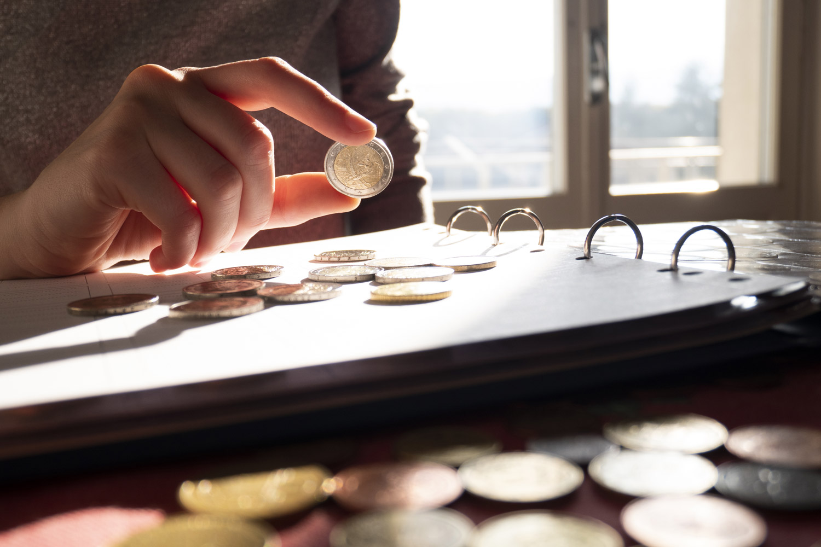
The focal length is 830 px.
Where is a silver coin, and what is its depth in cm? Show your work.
Location: (653, 473)
Edges: (587, 470), (717, 475)
Size in the image = √((717 − 587)² + (475 − 470)²) = 130 px
Actual size ≈ 2.3 cm
Distance from the camera = focal length × actual size ÷ size in the image = 830 × 2.3 ÷ 130 = 14.7 cm
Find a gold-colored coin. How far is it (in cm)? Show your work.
Location: (259, 493)
Edges: (180, 499), (329, 486)
Size in the image = √((329 − 180)² + (499 − 486)²) = 150 px
Actual size ≈ 2.6 cm
Distance from the camera = focal length × actual size ÷ size in the image = 830 × 2.6 ÷ 150 = 14.4 cm
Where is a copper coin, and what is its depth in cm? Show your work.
Location: (397, 486)
Edges: (336, 488), (460, 483)
Size in the image = √((460 − 336)² + (488 − 483)²) = 124 px
Actual size ≈ 2.1 cm
Distance from the camera = focal length × actual size ÷ size in the image = 830 × 2.1 ÷ 124 = 14.1 cm
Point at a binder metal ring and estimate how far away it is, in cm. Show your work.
Location: (697, 229)
Edges: (673, 248), (734, 245)
Size in the image = √((734 − 673)² + (248 − 245)²) = 61 px
Actual size ≈ 2.0 cm
Distance from the camera = focal length × actual size ÷ size in the image = 830 × 2.0 ÷ 61 = 27.2 cm
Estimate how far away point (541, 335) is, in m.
0.181
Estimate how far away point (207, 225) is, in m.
0.349
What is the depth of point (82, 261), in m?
0.397
